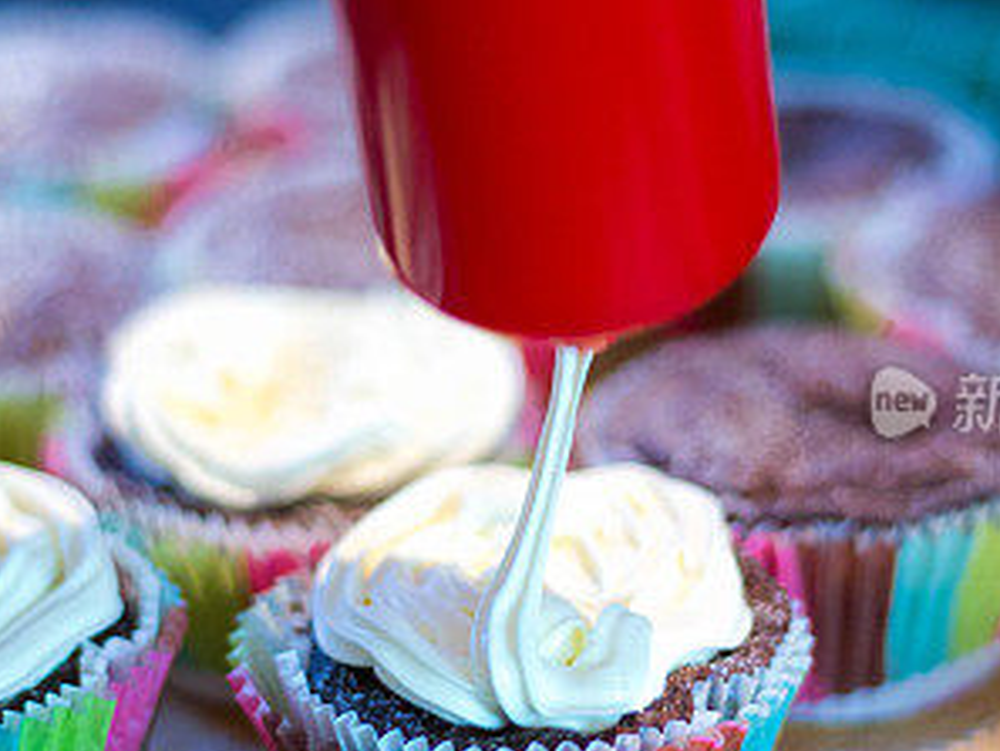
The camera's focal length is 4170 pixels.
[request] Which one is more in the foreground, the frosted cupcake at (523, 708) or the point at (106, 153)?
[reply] frosted cupcake at (523, 708)
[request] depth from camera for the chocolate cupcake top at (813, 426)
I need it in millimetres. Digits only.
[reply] 596
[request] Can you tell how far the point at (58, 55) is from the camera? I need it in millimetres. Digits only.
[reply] 787
